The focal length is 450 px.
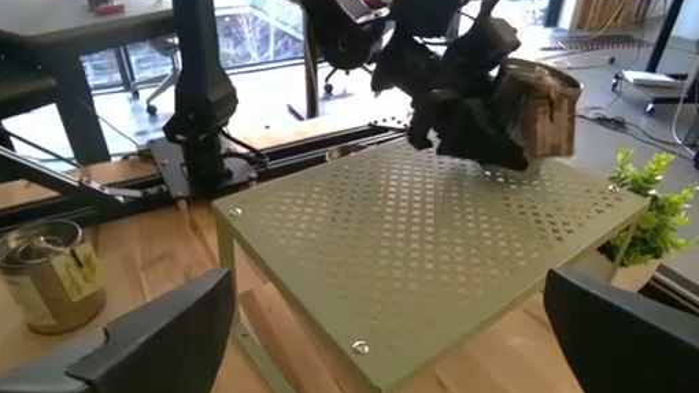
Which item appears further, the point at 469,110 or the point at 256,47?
the point at 256,47

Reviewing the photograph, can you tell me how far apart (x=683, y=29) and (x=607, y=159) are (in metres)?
2.147

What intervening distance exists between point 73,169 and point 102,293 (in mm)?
365

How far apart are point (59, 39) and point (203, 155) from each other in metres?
0.537

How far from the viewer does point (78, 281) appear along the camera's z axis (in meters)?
0.433

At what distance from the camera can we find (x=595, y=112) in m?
3.305

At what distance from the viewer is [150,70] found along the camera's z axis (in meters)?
3.478

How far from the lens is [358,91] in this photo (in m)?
3.442

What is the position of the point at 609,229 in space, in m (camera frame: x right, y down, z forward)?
(0.216, 0.027, 0.364)

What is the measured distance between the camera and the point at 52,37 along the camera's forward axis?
2.996ft

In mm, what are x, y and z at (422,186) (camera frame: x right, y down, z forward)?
(69, -9, 417)

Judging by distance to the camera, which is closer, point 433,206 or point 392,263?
point 392,263

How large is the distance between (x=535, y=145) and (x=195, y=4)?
0.421 metres

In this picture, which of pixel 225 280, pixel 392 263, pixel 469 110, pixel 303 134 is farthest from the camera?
pixel 303 134

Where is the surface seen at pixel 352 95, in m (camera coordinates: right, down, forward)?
(0.028, -0.765, 3.387)

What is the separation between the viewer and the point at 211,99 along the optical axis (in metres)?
0.598

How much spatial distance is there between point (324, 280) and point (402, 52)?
0.275 meters

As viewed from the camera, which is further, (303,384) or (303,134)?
(303,134)

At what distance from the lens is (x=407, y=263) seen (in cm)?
32.3

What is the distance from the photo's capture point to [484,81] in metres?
0.432

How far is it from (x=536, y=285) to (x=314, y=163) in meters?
0.498

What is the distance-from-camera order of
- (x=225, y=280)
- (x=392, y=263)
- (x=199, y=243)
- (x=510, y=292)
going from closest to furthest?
(x=225, y=280) → (x=510, y=292) → (x=392, y=263) → (x=199, y=243)

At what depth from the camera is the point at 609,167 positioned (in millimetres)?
2613
